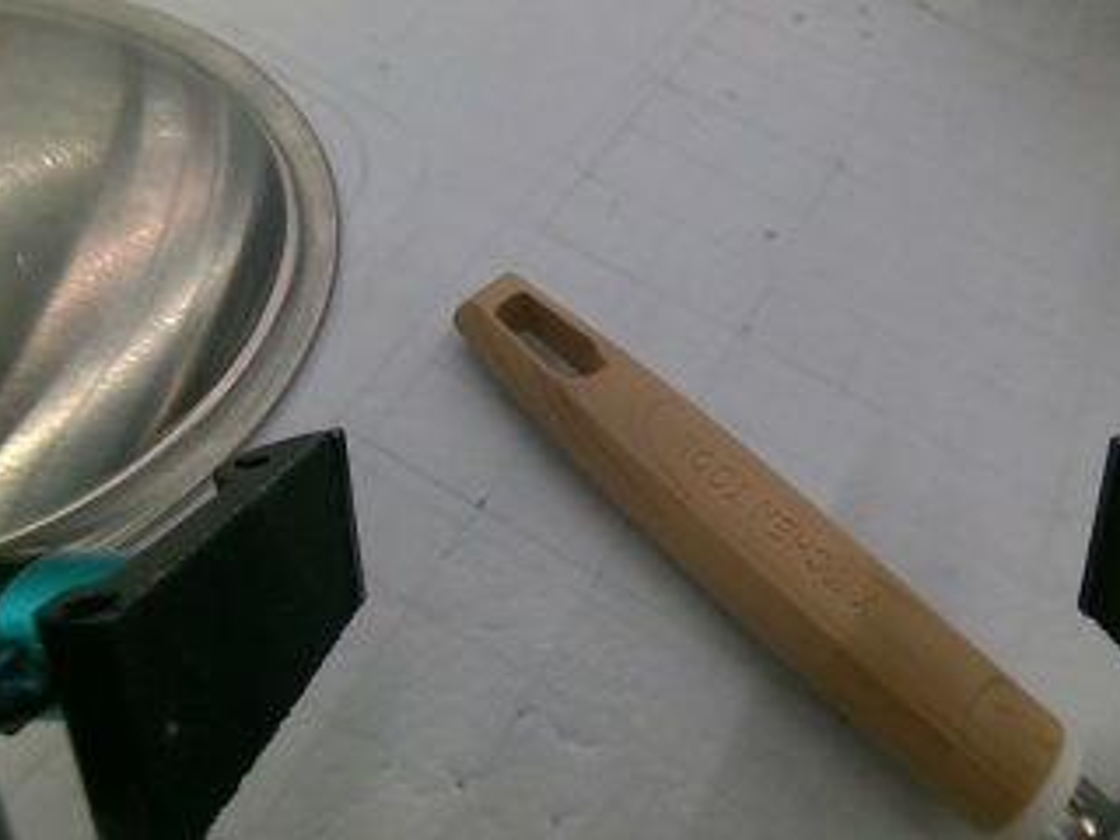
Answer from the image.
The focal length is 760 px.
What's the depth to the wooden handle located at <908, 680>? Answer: About 10.7 cm.
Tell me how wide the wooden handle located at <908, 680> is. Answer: About 2.1 cm.
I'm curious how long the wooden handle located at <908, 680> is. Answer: About 11.5 cm.
